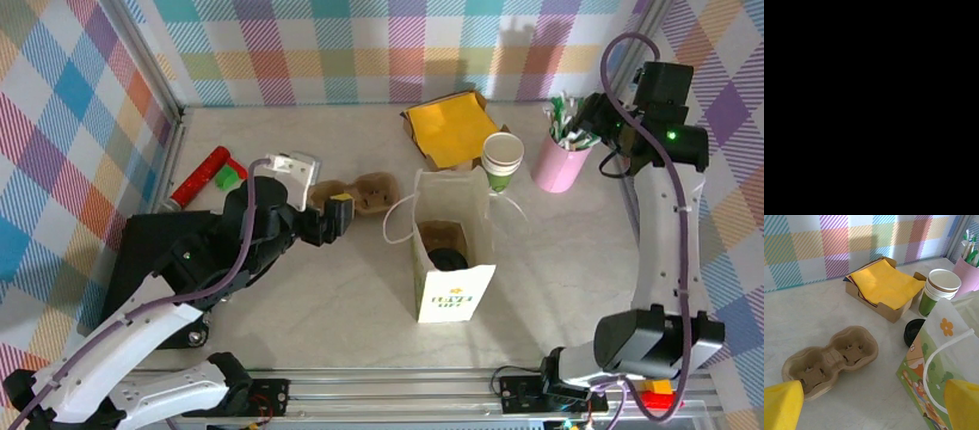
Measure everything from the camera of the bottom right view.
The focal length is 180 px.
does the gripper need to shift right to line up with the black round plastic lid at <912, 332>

yes

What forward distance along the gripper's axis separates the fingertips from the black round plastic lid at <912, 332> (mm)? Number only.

354

